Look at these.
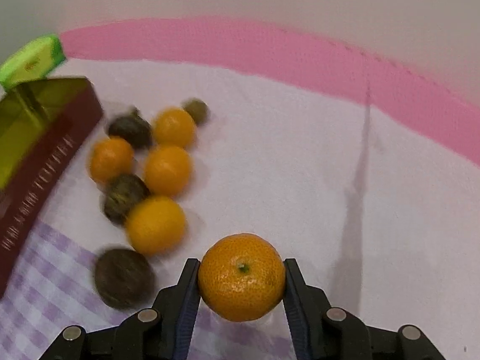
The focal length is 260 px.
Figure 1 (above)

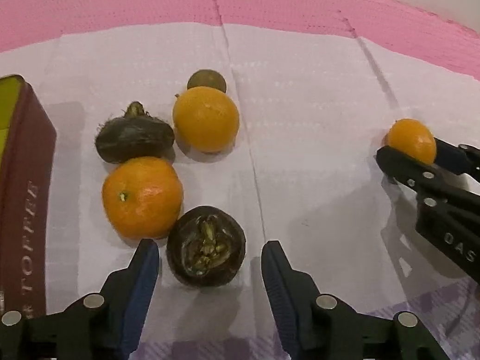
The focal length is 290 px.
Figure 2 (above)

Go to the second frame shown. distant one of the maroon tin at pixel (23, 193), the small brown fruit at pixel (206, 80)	The small brown fruit.
